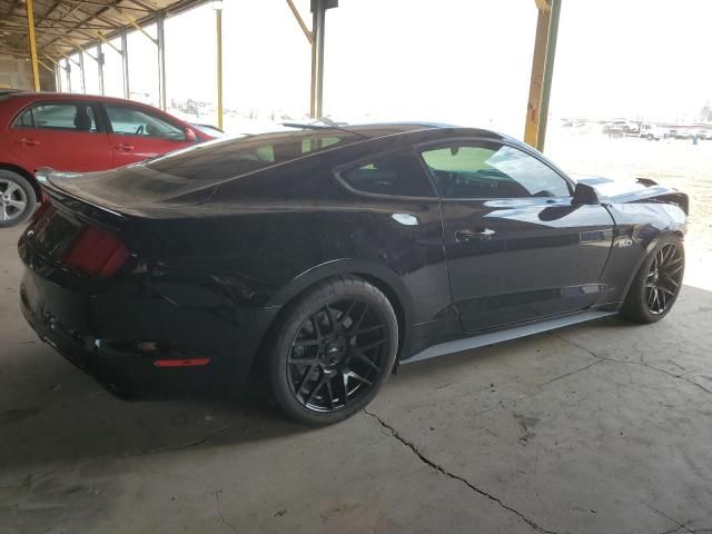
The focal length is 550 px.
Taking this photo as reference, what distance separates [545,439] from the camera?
7.81 ft

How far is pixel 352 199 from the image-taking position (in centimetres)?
232

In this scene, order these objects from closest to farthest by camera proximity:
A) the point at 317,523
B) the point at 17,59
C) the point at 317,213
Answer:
the point at 317,523 → the point at 317,213 → the point at 17,59

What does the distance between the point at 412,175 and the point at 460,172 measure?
0.56 metres

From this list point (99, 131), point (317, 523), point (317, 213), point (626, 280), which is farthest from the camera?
point (99, 131)

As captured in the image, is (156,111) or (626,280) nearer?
(626,280)

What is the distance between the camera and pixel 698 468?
2219 millimetres

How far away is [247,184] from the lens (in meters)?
2.19

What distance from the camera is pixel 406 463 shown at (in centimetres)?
217

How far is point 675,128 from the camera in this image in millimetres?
11359

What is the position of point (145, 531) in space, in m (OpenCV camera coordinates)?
(-0.67, 0.84, 1.75)

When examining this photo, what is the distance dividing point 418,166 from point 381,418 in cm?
117

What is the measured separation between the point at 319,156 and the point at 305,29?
8.07 metres

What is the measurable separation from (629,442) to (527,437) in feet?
1.44

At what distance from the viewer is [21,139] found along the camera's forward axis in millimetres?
5508

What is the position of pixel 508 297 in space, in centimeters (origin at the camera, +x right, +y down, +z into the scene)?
(79, 16, 284)

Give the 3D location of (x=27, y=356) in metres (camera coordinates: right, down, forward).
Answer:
(-1.70, 0.46, 2.85)

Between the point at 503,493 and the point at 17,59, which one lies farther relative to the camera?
the point at 17,59

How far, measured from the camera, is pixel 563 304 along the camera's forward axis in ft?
10.3

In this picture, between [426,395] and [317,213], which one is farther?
[426,395]

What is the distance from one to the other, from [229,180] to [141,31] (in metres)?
17.5

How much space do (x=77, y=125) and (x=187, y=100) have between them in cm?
1796

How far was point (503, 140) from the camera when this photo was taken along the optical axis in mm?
2895
